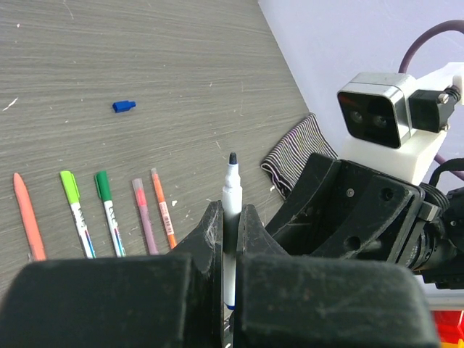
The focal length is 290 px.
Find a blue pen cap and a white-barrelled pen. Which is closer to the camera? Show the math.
Blue pen cap: at (124, 106), depth ≈ 42.5 cm
White-barrelled pen: at (231, 196), depth ≈ 12.5 cm
Compare the depths: 12.5 < 42.5
Closer to the camera: white-barrelled pen
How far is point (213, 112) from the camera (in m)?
0.557
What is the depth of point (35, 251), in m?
0.301
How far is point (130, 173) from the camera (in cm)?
40.6
